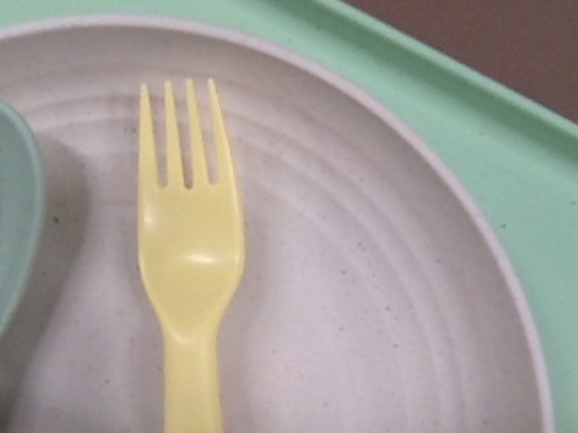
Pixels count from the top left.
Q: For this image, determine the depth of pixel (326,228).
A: around 17cm
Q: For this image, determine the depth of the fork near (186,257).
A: around 16cm
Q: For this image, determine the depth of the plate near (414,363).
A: around 17cm
